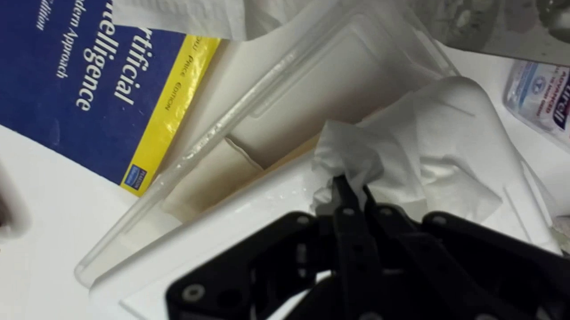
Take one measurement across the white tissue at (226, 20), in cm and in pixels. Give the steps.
Real size ≈ 13.0 cm
Edges: (113, 20), (290, 20)
Size in pixels = 290 − 113 = 177 px
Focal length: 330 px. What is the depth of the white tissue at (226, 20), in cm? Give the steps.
Depth = focal length × real size ÷ size in pixels = 330 × 13.0 ÷ 177 = 24.2 cm
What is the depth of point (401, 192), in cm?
16.1
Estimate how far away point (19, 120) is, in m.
0.284
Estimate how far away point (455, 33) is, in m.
0.158
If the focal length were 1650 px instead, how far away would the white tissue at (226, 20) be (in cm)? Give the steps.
Depth = focal length × real size ÷ size in pixels = 1650 × 13.0 ÷ 177 = 121.2 cm
